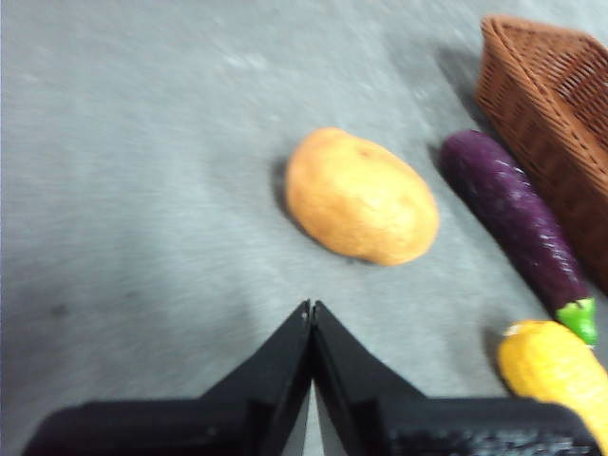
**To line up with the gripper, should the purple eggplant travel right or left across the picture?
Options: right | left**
left

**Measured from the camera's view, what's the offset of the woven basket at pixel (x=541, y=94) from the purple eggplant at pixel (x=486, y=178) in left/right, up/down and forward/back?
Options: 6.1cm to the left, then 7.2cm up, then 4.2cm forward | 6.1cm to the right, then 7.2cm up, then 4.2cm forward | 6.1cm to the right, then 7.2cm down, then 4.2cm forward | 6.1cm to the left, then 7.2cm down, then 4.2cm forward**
6.1cm to the right, then 7.2cm up, then 4.2cm forward

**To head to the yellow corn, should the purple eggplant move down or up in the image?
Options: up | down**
down

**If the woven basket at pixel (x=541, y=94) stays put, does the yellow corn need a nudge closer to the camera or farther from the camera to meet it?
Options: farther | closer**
farther

